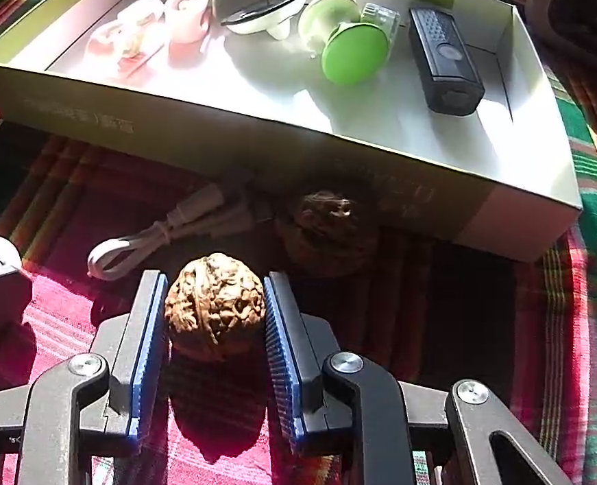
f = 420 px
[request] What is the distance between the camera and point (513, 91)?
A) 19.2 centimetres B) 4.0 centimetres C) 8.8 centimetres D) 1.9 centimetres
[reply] A
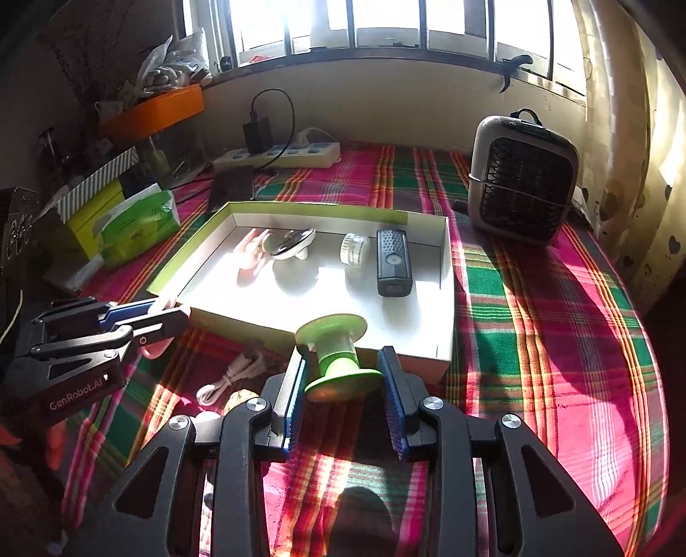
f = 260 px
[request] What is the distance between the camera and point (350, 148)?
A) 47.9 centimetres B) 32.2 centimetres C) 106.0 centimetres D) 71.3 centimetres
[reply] A
